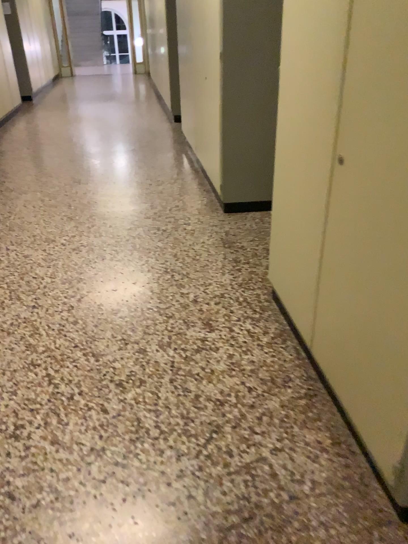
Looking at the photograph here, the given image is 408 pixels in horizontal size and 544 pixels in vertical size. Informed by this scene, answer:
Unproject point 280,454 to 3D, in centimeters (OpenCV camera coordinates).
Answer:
(27, 67, 160)

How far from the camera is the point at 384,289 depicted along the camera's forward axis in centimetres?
124

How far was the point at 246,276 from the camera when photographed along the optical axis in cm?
274

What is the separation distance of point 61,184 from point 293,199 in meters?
3.08

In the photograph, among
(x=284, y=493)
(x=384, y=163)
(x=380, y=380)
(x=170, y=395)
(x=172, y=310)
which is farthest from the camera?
(x=172, y=310)

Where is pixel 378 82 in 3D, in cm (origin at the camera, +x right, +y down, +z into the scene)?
(45, -47, 116)

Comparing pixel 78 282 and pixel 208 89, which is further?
pixel 208 89

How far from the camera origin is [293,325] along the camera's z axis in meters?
2.14

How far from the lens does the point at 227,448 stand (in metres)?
1.63

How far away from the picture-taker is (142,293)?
8.55ft

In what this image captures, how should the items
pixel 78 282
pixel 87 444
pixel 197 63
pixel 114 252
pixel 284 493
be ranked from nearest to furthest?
pixel 284 493, pixel 87 444, pixel 78 282, pixel 114 252, pixel 197 63

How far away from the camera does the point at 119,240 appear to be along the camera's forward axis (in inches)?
129

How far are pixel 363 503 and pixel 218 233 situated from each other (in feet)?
7.15

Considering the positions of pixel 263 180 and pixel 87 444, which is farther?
pixel 263 180

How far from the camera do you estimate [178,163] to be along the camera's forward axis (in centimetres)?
495

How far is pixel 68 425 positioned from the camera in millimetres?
1747

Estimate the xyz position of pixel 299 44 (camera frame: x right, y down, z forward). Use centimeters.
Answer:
(36, -83, 168)

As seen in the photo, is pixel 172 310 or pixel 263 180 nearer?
pixel 172 310

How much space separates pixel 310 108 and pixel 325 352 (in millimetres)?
915

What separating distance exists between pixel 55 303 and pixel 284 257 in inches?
51.6

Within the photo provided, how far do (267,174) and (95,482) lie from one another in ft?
8.34

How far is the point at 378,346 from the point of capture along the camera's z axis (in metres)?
1.30

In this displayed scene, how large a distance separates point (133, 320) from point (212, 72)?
6.99ft
